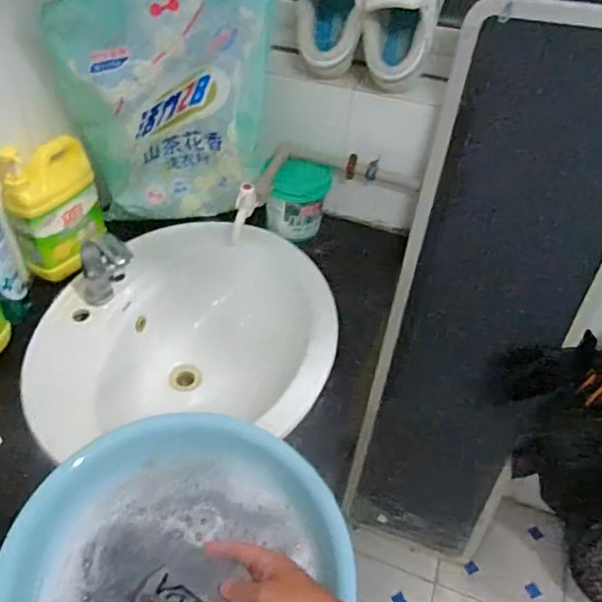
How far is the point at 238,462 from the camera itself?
0.642m

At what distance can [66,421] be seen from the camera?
0.764 m

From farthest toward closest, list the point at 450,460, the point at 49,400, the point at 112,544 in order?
the point at 450,460
the point at 49,400
the point at 112,544

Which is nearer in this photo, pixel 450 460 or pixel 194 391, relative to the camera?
pixel 194 391

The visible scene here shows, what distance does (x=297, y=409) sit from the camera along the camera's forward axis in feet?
2.578

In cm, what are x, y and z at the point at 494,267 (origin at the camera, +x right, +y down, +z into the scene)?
(36.6, -6.3, 108.1)

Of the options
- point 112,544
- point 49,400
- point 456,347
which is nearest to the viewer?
point 112,544

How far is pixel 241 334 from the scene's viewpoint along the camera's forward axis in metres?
0.988

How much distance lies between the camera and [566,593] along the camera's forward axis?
1.375m

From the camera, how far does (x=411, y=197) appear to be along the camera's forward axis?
3.484 ft

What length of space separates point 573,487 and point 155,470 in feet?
3.251

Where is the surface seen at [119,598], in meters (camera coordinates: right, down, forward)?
(-0.184, 0.301, 0.556)

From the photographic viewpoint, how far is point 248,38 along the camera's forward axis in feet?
2.965

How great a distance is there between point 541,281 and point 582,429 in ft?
1.050

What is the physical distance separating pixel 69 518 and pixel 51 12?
0.652 meters

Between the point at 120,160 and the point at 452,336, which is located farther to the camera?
the point at 452,336

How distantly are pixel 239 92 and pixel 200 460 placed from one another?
623 millimetres

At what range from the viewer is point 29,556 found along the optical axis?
1.753 feet

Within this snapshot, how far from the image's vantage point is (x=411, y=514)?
138.1 centimetres

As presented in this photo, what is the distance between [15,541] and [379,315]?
2.612ft

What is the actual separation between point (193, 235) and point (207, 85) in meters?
0.256

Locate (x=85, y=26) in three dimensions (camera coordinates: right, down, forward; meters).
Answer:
(-0.308, -0.390, 0.778)
